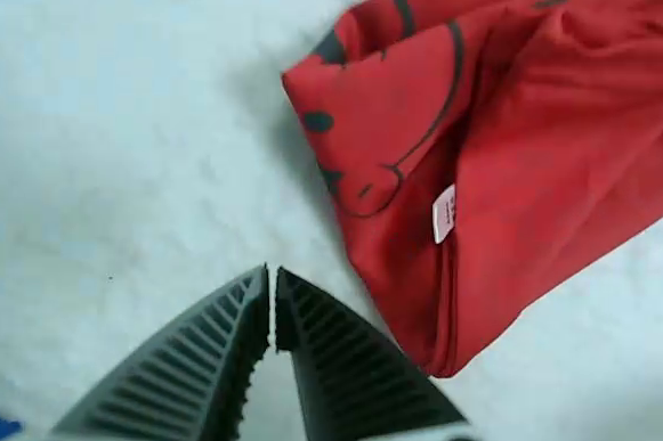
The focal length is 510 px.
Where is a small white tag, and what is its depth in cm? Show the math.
Location: (443, 213)
Edge pixels: (443, 190), (443, 239)
Size in the image = 239 - 190 = 49 px
Actual size ≈ 1.8 cm
Distance = focal length × actual size / size in the image = 510 × 1.8 / 49 = 18.7 cm
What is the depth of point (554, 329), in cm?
22.3
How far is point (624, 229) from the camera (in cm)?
20.0
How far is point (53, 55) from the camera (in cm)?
21.6
